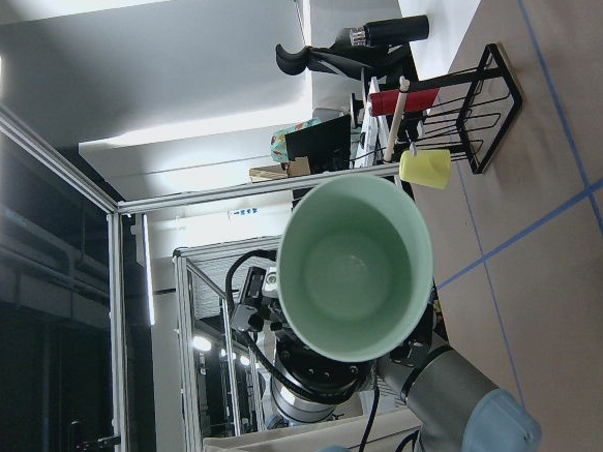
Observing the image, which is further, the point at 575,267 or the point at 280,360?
the point at 575,267

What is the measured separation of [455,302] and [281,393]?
0.89 meters

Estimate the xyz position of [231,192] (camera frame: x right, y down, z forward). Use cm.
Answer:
(-21.7, -10.2, 146.9)

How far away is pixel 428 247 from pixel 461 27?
108.9cm

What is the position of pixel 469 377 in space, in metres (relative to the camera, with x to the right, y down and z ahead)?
(0.161, 0.145, 0.460)

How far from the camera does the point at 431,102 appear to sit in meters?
1.17

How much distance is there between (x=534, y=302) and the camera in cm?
82.4

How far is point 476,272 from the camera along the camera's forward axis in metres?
1.07

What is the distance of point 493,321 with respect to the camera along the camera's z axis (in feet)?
3.33

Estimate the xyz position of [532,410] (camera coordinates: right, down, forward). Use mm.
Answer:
(432, 345, 900)

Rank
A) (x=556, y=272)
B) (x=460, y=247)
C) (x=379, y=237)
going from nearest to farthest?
(x=379, y=237) < (x=556, y=272) < (x=460, y=247)

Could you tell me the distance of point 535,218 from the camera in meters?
0.77

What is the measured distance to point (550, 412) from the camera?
82.7 centimetres

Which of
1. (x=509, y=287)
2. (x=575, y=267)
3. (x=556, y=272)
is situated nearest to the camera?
(x=575, y=267)

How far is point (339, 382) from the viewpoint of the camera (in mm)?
423

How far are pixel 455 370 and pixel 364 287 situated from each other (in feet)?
0.66

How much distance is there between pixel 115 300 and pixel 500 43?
3.925 feet

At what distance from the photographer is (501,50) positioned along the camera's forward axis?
0.79 metres

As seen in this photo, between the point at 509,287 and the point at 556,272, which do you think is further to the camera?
the point at 509,287

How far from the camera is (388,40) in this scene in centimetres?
142.0

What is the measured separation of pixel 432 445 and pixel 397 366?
78mm

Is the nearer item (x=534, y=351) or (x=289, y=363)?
(x=289, y=363)
